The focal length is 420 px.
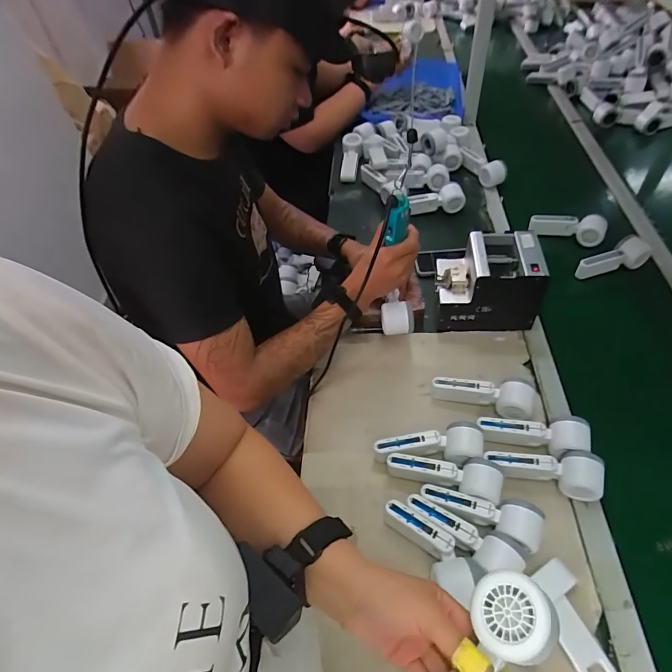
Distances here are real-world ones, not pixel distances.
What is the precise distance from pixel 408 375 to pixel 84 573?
60.3 centimetres

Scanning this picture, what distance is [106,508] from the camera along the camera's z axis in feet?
0.710

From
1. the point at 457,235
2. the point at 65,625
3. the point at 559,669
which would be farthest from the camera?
the point at 457,235

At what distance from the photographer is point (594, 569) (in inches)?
20.45

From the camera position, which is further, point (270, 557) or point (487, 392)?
point (487, 392)

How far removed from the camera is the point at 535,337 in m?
0.759

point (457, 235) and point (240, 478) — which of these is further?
point (457, 235)

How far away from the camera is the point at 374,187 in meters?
1.059

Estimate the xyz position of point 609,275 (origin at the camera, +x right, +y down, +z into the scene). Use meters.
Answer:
(0.619, -0.135, 0.889)

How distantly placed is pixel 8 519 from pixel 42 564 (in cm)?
2.4

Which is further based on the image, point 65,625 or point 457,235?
point 457,235

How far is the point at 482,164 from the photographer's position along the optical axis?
1.043 metres

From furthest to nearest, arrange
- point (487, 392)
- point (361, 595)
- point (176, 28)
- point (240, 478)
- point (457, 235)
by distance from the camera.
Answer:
point (457, 235), point (487, 392), point (176, 28), point (240, 478), point (361, 595)

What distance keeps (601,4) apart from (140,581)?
227.7 cm

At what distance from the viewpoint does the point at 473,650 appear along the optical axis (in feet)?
0.953

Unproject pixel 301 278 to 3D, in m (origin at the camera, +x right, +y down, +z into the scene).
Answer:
(-0.102, -0.187, 1.416)

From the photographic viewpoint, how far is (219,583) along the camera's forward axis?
244 millimetres

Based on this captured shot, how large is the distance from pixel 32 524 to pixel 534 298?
2.352 feet

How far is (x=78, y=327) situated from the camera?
235 millimetres

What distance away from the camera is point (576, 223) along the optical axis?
0.891 m

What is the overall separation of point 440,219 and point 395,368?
43.6 cm

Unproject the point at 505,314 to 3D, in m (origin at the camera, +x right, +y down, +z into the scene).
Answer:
(0.311, -0.038, 0.736)

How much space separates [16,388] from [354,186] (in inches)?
38.53
